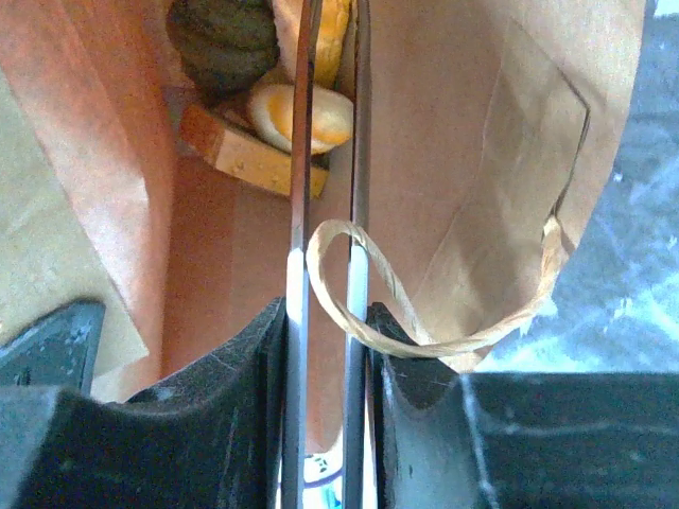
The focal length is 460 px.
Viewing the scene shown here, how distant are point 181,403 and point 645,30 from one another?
0.16m

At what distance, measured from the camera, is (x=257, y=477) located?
0.09 meters

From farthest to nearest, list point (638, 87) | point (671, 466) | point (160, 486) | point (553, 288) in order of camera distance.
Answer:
point (553, 288) → point (638, 87) → point (160, 486) → point (671, 466)

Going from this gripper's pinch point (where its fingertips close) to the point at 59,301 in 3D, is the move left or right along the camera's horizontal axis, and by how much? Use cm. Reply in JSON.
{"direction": "left", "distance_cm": 11.0}

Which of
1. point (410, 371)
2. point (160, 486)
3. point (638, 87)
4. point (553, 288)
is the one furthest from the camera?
point (553, 288)

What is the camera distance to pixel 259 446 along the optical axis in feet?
0.30

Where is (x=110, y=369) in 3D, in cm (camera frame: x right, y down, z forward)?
(-10.6, 5.3, 21.4)

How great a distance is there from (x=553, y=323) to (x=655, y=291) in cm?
5.5

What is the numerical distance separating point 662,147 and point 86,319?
218 mm

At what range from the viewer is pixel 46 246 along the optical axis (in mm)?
169

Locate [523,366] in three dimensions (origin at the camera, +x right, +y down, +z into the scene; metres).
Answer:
(0.096, 0.058, 0.237)

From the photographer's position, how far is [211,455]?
2.40 inches

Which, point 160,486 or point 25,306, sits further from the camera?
point 25,306

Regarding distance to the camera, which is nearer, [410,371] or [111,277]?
[410,371]

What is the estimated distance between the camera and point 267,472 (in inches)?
3.87

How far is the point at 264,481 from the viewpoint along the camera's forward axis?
0.311ft

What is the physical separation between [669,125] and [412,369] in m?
0.12

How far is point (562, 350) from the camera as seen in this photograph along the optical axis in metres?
0.21

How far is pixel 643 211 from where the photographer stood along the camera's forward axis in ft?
0.50

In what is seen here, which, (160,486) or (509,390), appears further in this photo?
(160,486)

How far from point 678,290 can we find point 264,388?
14.2 centimetres

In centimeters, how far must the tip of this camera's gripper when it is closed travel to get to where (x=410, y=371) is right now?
6.5

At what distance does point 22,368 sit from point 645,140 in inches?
9.44

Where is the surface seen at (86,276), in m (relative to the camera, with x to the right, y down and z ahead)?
(-0.103, 0.009, 0.189)

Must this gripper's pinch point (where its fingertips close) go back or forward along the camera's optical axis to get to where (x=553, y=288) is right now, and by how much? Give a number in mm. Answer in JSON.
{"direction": "forward", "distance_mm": 50}

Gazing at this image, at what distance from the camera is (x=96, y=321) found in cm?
19.1

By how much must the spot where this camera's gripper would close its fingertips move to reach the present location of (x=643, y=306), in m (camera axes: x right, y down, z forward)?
(0.114, 0.001, 0.015)
